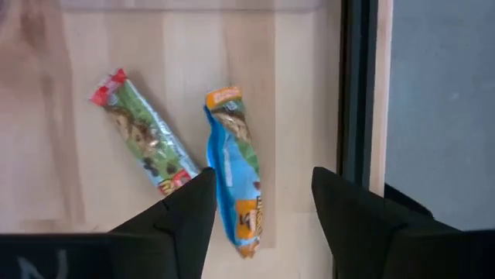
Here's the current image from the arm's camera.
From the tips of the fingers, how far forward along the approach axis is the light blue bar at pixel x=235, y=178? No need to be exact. roughly 0.07 m
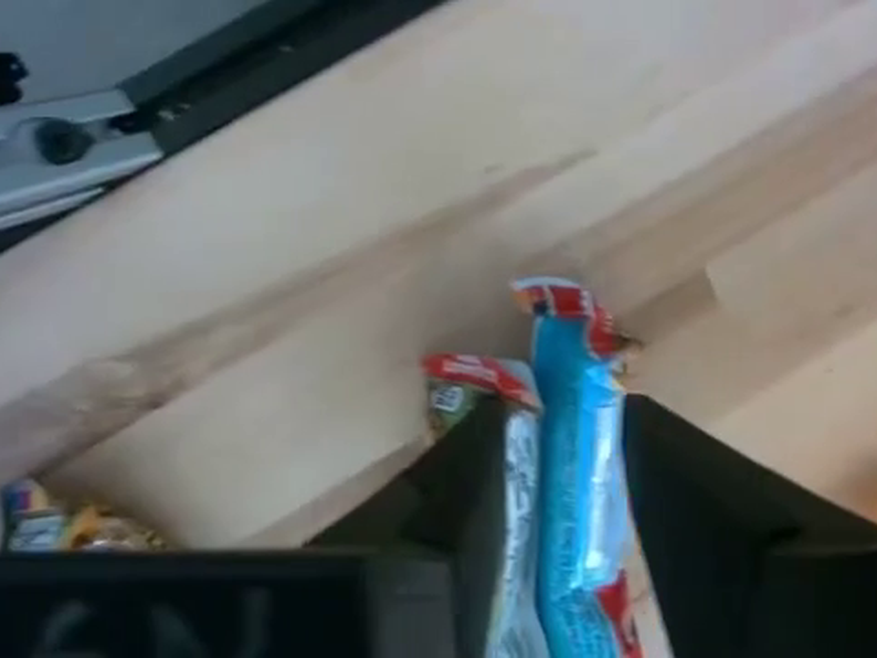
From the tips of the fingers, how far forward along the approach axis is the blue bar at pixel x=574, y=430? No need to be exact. roughly 0.03 m
